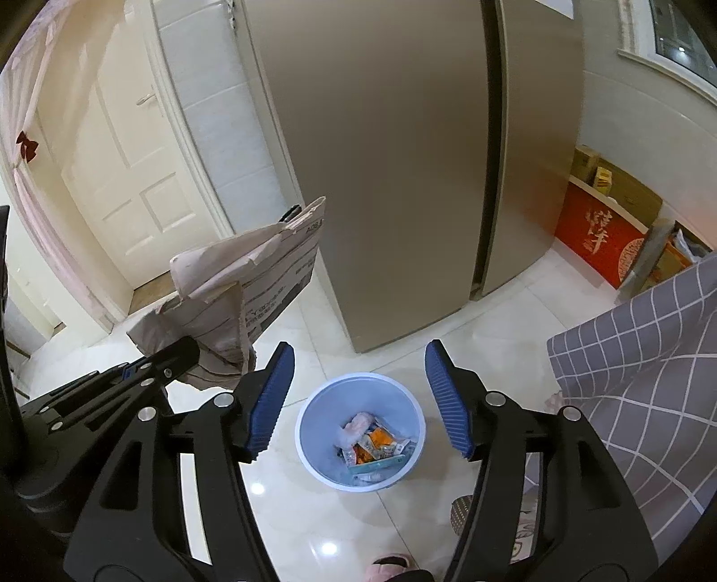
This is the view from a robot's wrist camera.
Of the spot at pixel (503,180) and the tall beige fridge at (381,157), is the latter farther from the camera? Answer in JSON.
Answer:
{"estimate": false}
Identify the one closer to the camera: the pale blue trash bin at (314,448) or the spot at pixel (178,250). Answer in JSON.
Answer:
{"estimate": "pale blue trash bin at (314,448)"}
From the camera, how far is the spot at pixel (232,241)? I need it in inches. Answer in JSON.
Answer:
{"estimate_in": 4.9}
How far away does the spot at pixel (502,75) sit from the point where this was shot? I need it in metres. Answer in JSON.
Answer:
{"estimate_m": 0.403}
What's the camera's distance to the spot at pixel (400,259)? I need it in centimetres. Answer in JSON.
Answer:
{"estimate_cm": 61.6}
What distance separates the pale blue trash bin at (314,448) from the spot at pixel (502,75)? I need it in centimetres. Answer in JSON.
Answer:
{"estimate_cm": 87.6}
